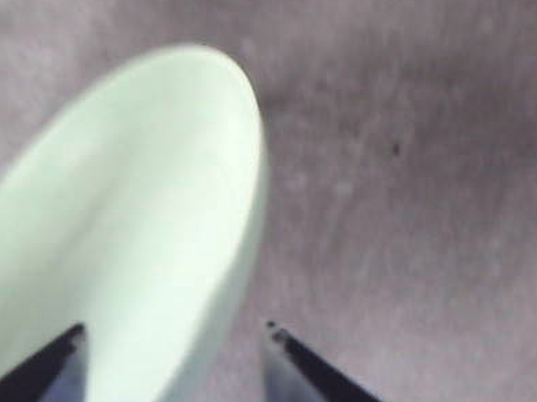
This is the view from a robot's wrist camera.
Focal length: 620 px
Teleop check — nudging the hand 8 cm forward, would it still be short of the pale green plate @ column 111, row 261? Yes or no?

yes

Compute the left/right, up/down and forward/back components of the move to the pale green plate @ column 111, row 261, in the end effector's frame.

The gripper should go 1.4 in to the left, 2.2 in down and 6.7 in forward.

